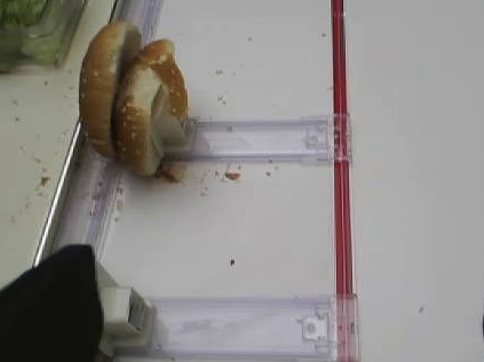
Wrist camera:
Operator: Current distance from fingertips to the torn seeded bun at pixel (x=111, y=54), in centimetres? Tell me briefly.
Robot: Estimated at 26 centimeters.
